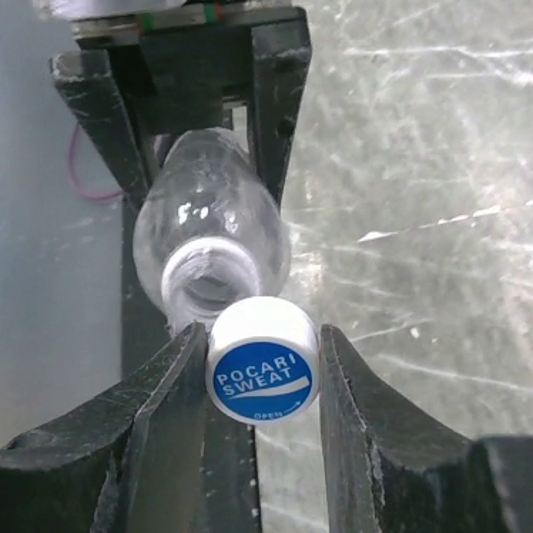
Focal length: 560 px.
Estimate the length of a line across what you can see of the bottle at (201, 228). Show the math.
Real size ≈ 6.1 cm
Edge pixels: (135, 262), (270, 194)
Apparent size = √((270 - 135)² + (262 - 194)²) = 151 px
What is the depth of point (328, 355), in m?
0.12
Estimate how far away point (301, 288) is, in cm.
46.3
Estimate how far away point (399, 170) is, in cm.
47.1
